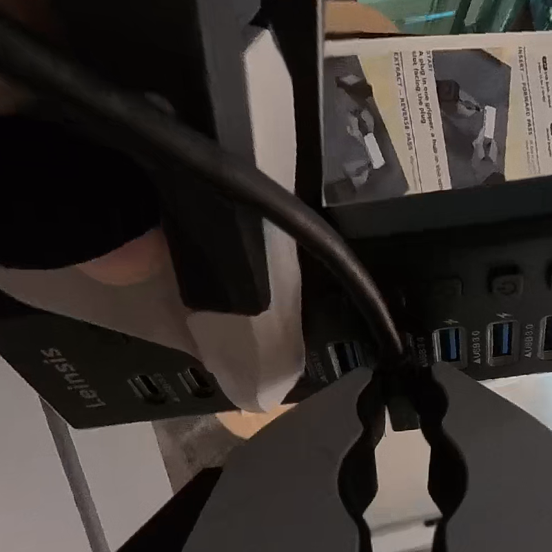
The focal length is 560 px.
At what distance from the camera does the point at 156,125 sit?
7.4cm

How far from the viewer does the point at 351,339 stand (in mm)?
134

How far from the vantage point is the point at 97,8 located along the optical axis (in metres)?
0.070

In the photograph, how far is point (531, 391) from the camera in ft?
12.681

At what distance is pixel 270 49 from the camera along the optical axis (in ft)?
0.308
